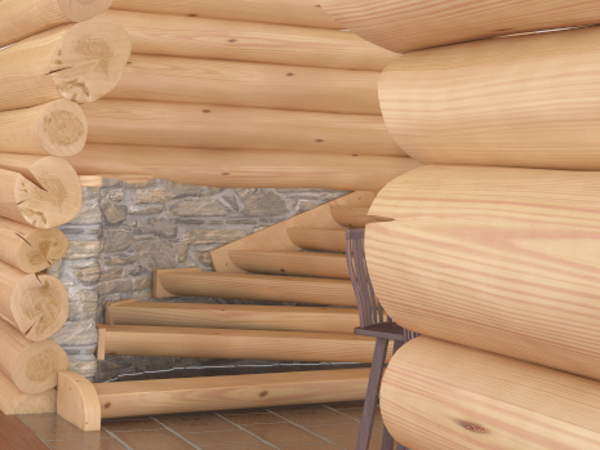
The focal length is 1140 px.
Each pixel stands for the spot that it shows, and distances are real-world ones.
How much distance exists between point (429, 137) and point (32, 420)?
4.60 metres

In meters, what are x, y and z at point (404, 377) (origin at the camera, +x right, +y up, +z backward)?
(0.26, -0.39, -3.00)

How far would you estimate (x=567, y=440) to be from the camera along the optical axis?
2.42m

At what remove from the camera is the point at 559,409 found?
249cm

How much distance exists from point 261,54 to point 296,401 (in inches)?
113

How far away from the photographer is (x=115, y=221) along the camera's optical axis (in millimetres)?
8289

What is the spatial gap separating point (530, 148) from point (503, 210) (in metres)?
0.21

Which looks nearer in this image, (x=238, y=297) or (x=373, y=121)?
(x=238, y=297)

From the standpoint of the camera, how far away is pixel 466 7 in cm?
278

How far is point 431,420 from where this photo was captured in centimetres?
286

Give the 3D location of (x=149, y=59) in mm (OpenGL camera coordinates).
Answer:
(-1151, 1261, -8630)

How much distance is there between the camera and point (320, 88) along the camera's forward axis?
30.3 feet

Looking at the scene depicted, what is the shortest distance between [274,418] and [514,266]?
505cm

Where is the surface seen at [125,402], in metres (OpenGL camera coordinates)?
(-1.06, -1.08, -6.97)

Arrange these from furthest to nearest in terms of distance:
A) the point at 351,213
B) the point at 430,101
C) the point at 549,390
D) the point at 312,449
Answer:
the point at 351,213
the point at 312,449
the point at 430,101
the point at 549,390

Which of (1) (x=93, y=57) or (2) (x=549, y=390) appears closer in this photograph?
(2) (x=549, y=390)

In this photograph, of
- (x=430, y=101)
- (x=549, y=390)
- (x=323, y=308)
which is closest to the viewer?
(x=549, y=390)

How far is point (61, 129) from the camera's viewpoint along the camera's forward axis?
695 centimetres

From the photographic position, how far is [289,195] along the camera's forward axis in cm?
934

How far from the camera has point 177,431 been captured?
22.6 feet

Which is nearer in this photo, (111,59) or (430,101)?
(430,101)

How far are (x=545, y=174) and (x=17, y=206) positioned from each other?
4.93 metres

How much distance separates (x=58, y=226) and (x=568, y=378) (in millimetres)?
5086
